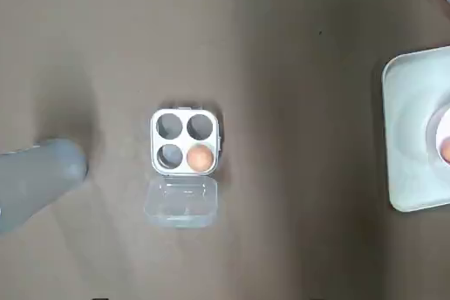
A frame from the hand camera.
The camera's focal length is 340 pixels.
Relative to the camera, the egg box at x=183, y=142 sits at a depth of 529 mm.
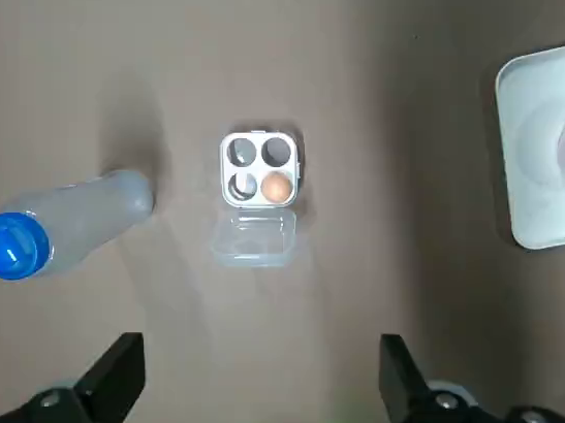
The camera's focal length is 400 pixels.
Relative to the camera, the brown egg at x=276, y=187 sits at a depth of 537 mm.
